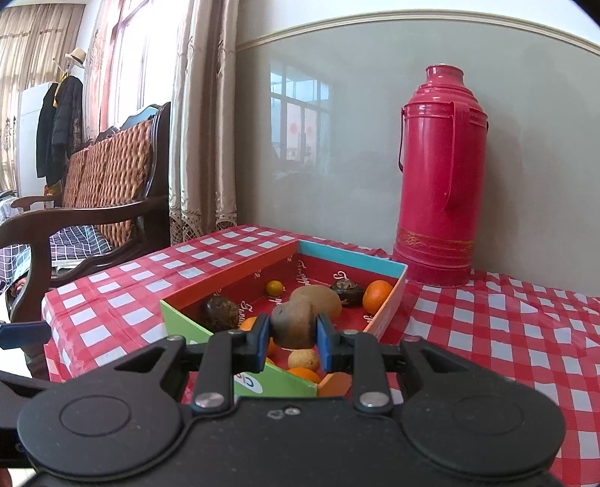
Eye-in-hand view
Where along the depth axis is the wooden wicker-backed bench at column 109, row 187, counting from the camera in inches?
about 37.6 inches
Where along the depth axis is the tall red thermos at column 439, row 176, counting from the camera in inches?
about 14.0 inches
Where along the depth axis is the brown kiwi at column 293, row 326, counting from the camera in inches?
about 5.0 inches
